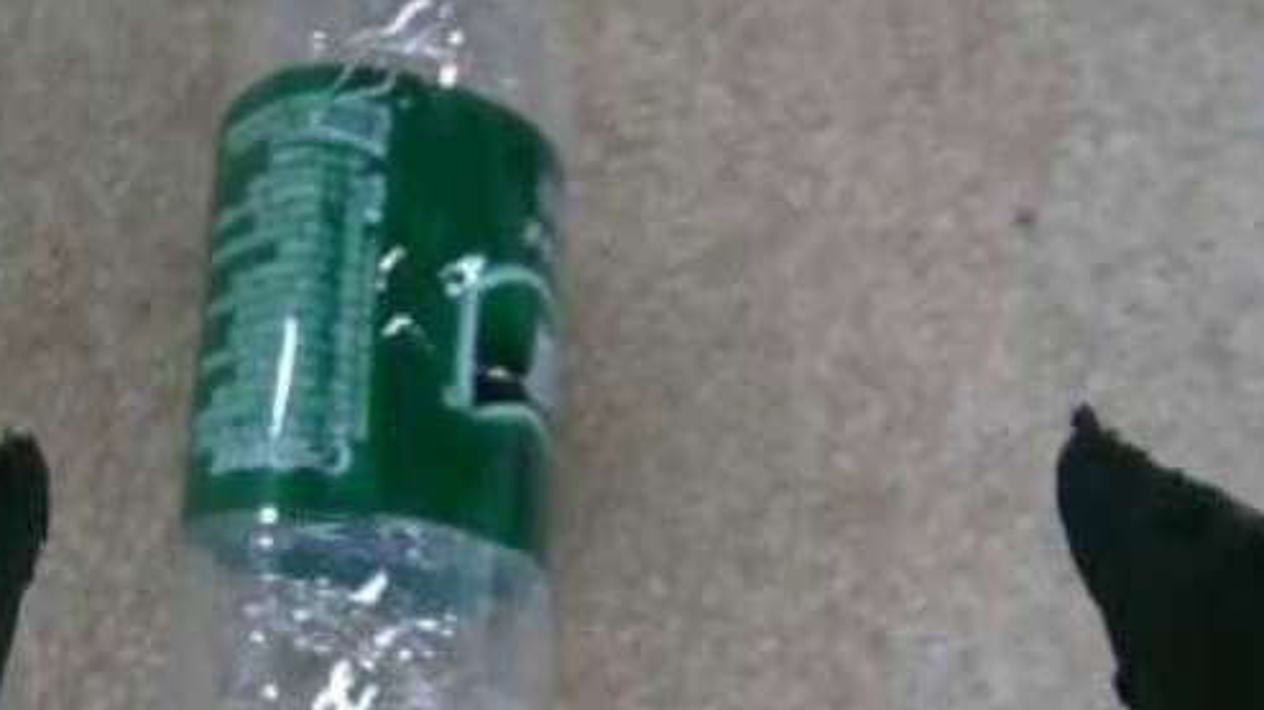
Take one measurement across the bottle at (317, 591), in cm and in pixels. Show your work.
Real span ≈ 5.7 cm
Endpoints: (181, 586), (548, 602)
Apparent span = sqrt((548 - 181)^2 + (602 - 586)^2) = 367 px
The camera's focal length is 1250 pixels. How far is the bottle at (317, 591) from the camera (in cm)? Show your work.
Depth = focal length * real span / apparent span = 1250 * 5.7 / 367 = 19.4 cm
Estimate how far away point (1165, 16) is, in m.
0.288
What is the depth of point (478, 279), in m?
0.188
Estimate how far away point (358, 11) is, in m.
0.192
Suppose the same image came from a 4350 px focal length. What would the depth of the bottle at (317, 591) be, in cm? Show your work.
Depth = focal length * real span / apparent span = 4350 * 5.7 / 367 = 67.6 cm
